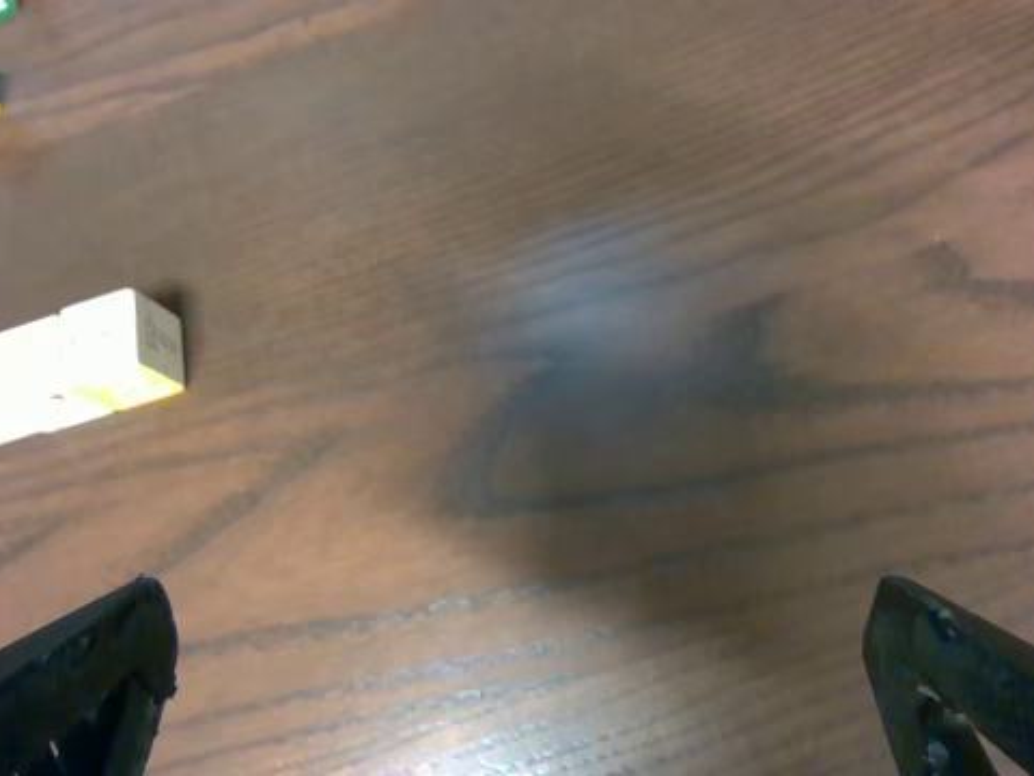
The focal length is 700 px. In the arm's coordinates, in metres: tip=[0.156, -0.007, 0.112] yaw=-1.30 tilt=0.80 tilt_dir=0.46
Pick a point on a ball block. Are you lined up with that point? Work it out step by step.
Ball block: at (123, 337)
Where the gripper would land if lowered straight down: (590, 642)
Gap right in the image ≈ -0.154 m
Gap up in the image ≈ 0.097 m
Image right, in the arm's axes = (cos(yaw), sin(yaw)) = (cos(-1.30), sin(-1.30)) = (0.267, -0.964)
Image up, in the arm's axes = (-sin(yaw), cos(yaw)) = (0.964, 0.267)
Move = gap right × image right + gap up × image up = -0.154 × (0.267, -0.964) + 0.097 × (0.964, 0.267) = (0.052, 0.174) m
New position = tip + move = (0.156, -0.007) + (0.052, 0.174) = (0.208, 0.167) m
Distance to move = √(0.052² + 0.174²) = 0.182 m
Lined up (within 0.02 m)? 0.182 ≥ 0.02, so no
